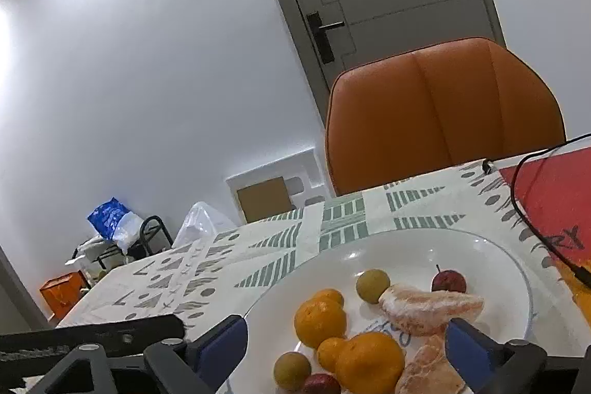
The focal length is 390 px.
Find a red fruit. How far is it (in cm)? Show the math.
Location: (320, 390)
Edge pixels: (302, 392), (341, 392)
Size in pixels = 341 - 302 = 39 px
Real size ≈ 2.3 cm
Distance from the camera = focal length · real size / size in pixels = 390 · 2.3 / 39 = 23.0 cm
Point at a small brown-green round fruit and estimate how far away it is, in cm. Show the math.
Location: (374, 281)
Edge pixels: (362, 298), (381, 270)
Size in pixels = √((381 - 362)² + (298 - 270)²) = 34 px
Real size ≈ 2.7 cm
Distance from the camera = focal length · real size / size in pixels = 390 · 2.7 / 34 = 31.0 cm
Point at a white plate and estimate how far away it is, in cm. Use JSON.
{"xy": [409, 255], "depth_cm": 31.3}
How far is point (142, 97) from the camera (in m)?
1.627
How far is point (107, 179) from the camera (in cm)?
181.9
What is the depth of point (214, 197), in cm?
185.2
